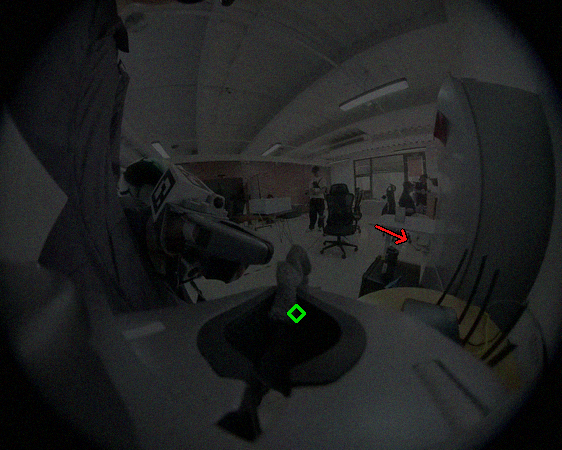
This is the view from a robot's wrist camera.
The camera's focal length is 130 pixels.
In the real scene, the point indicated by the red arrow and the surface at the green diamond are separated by 10.9 feet, point to point.
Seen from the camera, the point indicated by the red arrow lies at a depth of 7.2 feet.
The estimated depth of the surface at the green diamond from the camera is 0.3 feet.
